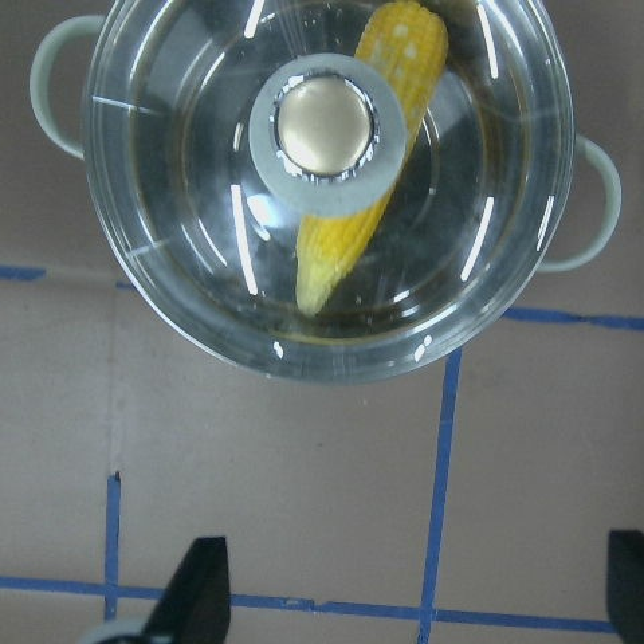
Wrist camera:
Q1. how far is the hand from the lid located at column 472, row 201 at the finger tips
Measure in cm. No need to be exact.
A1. 27

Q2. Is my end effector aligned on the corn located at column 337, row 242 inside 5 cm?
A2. no

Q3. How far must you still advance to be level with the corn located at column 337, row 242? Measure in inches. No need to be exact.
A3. 8

